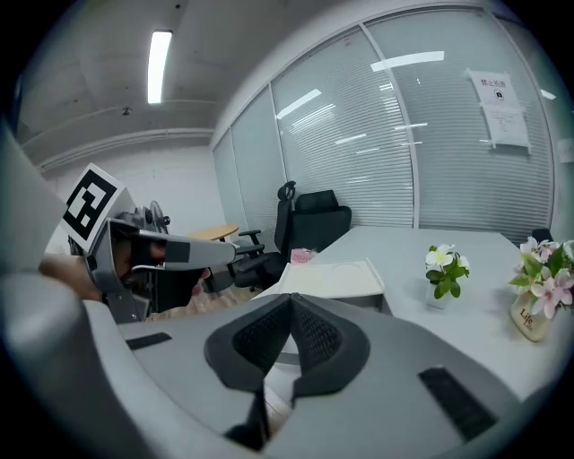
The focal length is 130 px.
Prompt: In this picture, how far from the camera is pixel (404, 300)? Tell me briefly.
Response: It's roughly 25.9 centimetres from the lens.

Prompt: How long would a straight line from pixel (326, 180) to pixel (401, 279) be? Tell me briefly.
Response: Estimated: 90.1 centimetres.

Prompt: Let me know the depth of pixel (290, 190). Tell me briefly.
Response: About 121.0 centimetres from the camera.

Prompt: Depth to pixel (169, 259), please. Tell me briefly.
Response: About 9.2 centimetres from the camera.

